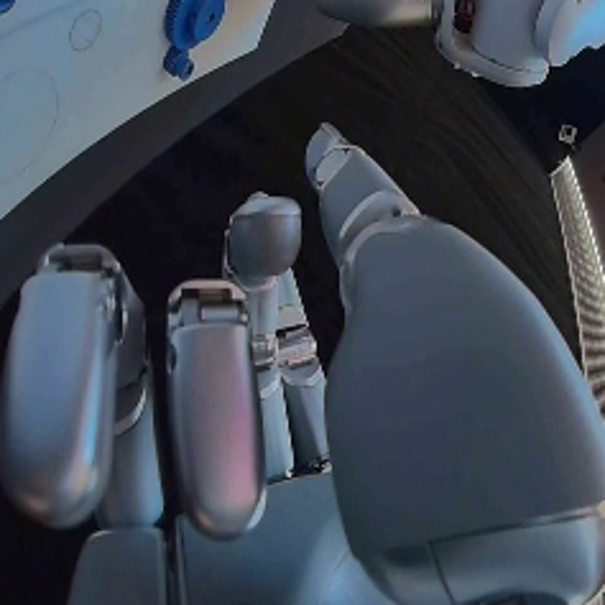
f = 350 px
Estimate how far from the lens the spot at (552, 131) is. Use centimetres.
244.3 cm
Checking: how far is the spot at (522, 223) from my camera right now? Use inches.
70.5 in
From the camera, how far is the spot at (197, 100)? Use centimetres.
36.4 cm
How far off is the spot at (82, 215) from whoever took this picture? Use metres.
0.290 m
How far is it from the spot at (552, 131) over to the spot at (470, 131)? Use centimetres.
142.1 cm
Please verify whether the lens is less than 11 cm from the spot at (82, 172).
No
